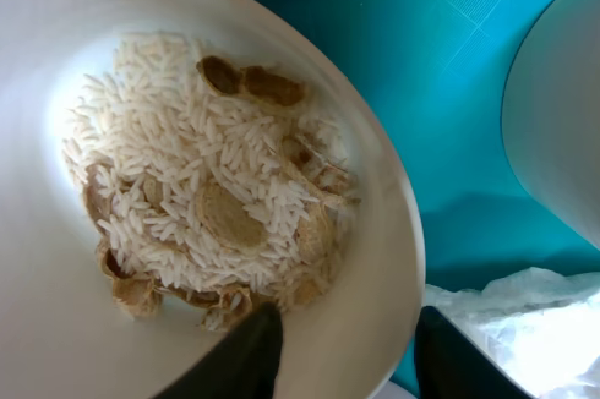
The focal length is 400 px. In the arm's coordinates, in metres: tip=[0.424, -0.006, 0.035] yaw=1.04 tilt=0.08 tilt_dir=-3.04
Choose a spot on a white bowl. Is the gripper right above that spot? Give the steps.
White bowl: pixel (49, 345)
Where the gripper would land: (347, 287)
Error right in the picture ≈ -0.084 m
Error up in the picture ≈ -0.019 m
Picture right, in the arm's axes = (cos(yaw), sin(yaw)) = (cos(1.04), sin(1.04)) = (0.506, 0.862)
Picture up, in the arm's axes = (-sin(yaw), cos(yaw)) = (-0.862, 0.506)
Move = error right × picture right + error up × picture up = -0.084 × (0.506, 0.862) + (-0.019) × (-0.862, 0.506) = (-0.026, -0.082) m
Goal = tip + move = (0.424, -0.006) + (-0.026, -0.082) = (0.398, -0.088) m
Length of the move = √((-0.026)² + (-0.082)²) = 0.086 m
Lined up (within 0.02 m)? 0.086 ≥ 0.02, so no
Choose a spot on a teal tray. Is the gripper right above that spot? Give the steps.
Teal tray: pixel (419, 22)
Where the gripper would land: (347, 287)
Error right in the picture ≈ 0.017 m
Error up in the picture ≈ 0.067 m
Picture right, in the arm's axes = (cos(yaw), sin(yaw)) = (cos(1.04), sin(1.04)) = (0.506, 0.862)
Picture up, in the arm's axes = (-sin(yaw), cos(yaw)) = (-0.862, 0.506)
Move = error right × picture right + error up × picture up = 0.017 × (0.506, 0.862) + 0.067 × (-0.862, 0.506) = (-0.049, 0.049) m
Goal = tip + move = (0.424, -0.006) + (-0.049, 0.049) = (0.375, 0.043) m
Length of the move = √((-0.049)² + 0.049²) = 0.069 m
Lined up (within 0.02 m)? 0.069 ≥ 0.02, so no
